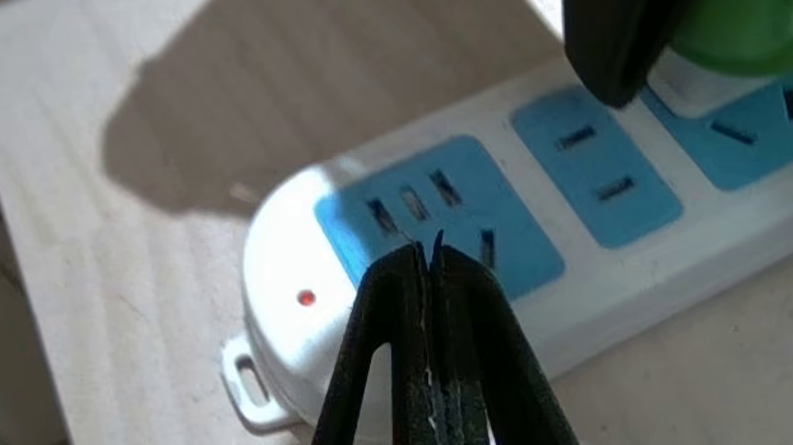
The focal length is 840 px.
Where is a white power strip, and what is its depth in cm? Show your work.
Pixel: (621, 287)
Opposite edges: (501, 85), (614, 345)
Size in the image = sqrt((614 - 501)**2 + (345 - 85)**2) = 283 px
Real size ~ 5.4 cm
Distance from the camera = focal length * real size / size in the image = 840 * 5.4 / 283 = 16.0 cm
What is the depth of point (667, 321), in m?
0.169
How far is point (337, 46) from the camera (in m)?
0.202
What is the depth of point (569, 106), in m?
0.161
